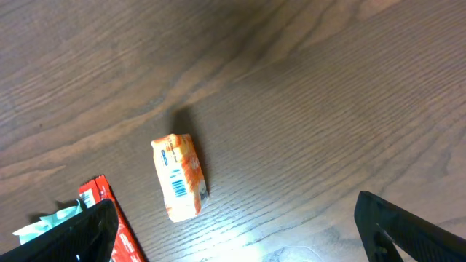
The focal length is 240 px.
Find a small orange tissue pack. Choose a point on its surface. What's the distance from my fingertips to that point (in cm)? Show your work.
Where the fingertips would meet: pixel (230, 216), depth ≈ 9.5 cm
Small orange tissue pack: pixel (180, 175), depth ≈ 20.4 cm
Forward = object depth − fingertip depth = 20.4 − 9.5 = 10.9 cm
Right of the fingertips ≈ -4.3 cm
Down from the fingertips ≈ 0.4 cm
Straight-line distance = √(forward² + right² + down²) = √(10.9² + (-4.3)² + 0.4²) = 11.7 cm
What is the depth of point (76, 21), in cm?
27.2
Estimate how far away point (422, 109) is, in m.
0.237
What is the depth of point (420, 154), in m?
0.237
